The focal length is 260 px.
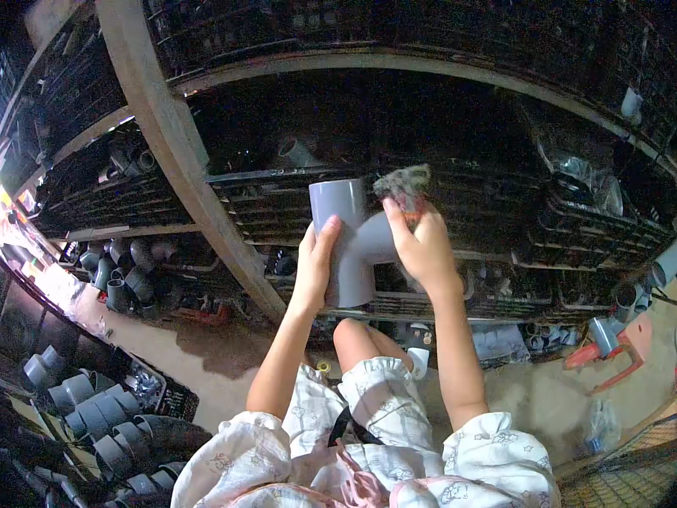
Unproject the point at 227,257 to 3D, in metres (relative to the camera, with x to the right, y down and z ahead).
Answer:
(-0.305, 0.010, 0.671)

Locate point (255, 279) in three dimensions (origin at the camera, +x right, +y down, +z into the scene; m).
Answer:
(-0.239, 0.072, 0.724)

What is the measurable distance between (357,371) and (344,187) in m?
0.388

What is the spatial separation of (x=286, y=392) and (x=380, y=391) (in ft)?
0.734

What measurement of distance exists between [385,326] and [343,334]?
37.5 centimetres

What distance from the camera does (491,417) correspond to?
0.215m

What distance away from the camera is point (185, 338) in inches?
44.47

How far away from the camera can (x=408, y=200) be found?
10.07 inches

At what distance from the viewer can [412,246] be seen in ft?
0.851

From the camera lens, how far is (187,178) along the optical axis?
0.439 meters

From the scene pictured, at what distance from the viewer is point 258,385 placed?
0.299 meters

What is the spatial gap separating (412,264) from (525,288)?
0.654m

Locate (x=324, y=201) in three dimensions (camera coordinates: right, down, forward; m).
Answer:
(-0.015, -0.059, 0.290)

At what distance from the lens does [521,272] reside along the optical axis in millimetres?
655

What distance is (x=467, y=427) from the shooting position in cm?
22.7

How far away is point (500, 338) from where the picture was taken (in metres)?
0.793
